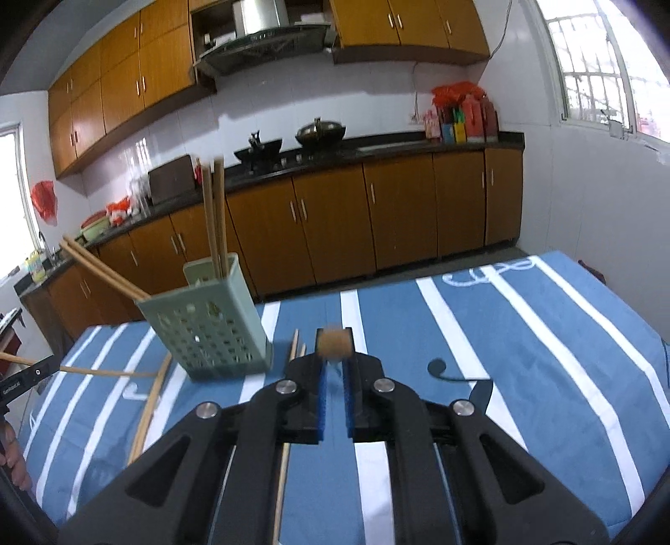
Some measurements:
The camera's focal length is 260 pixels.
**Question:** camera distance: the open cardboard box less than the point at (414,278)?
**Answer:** I don't see the open cardboard box anywhere in the frame.

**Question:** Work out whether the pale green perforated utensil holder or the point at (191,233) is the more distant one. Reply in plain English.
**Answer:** That's the point at (191,233).

